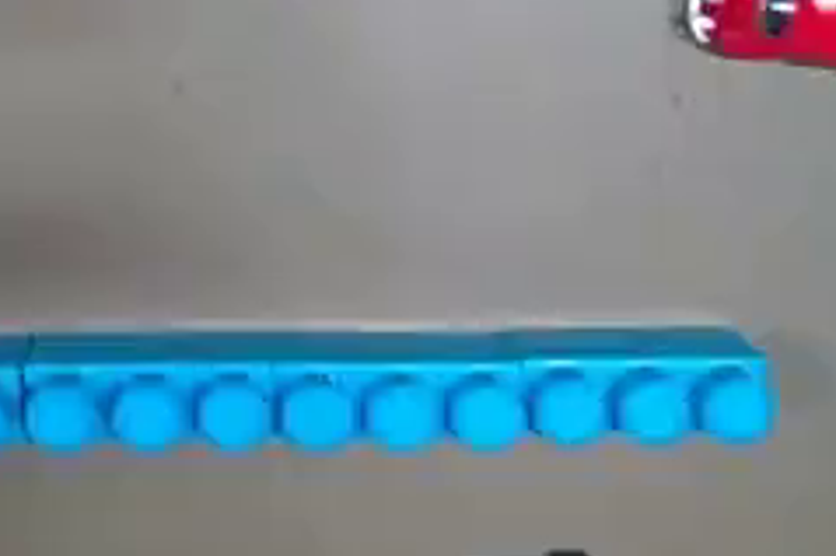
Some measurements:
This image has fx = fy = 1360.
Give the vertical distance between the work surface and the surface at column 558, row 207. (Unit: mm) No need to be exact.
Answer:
About 0 millimeters
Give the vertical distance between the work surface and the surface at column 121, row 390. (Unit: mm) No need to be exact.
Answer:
About 48 millimeters
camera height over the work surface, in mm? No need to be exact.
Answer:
About 516 millimeters
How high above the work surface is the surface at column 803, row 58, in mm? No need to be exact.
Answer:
About 18 millimeters
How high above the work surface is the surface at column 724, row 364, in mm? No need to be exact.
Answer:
About 30 millimeters
